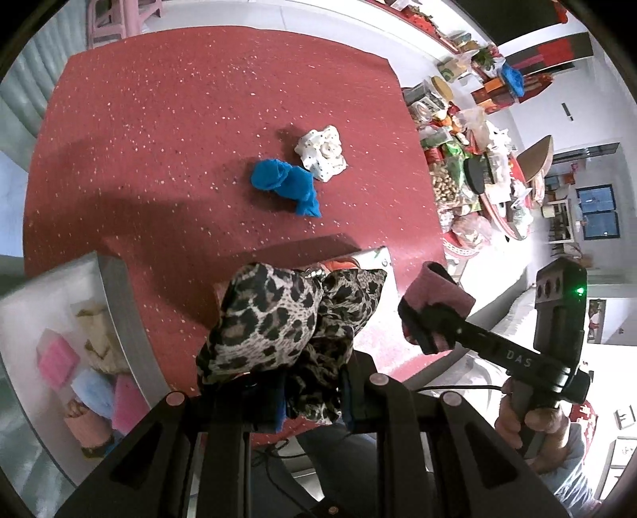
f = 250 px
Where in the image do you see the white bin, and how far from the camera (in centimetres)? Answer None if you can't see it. x=116, y=303, 16.9 cm
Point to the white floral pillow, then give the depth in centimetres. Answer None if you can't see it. None
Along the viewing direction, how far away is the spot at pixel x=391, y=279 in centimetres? 32.2
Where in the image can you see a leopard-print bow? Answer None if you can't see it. x=287, y=323
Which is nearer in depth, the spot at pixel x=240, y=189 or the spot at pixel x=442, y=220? spot at pixel x=240, y=189
